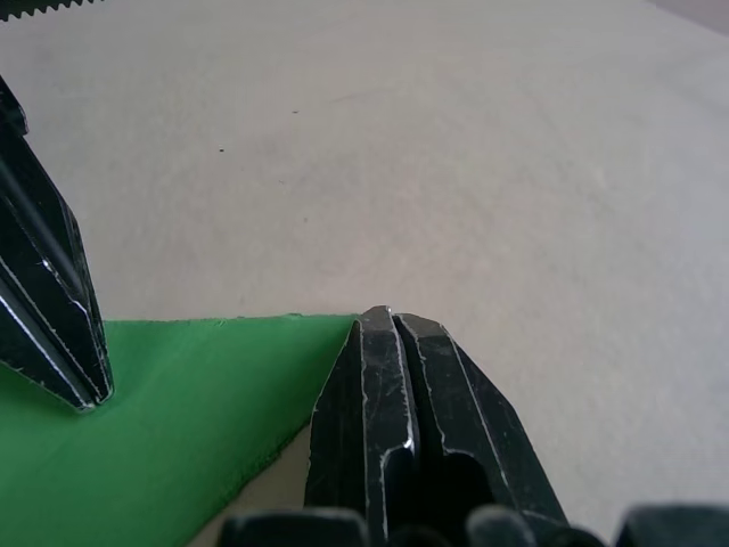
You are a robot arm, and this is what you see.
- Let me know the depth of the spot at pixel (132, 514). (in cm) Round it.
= 8
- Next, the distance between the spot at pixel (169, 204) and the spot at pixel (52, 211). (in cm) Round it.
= 4
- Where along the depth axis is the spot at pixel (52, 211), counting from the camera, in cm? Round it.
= 9
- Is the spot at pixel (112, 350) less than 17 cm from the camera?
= yep
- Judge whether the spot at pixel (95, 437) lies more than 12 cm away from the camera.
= nope
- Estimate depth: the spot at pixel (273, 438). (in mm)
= 89
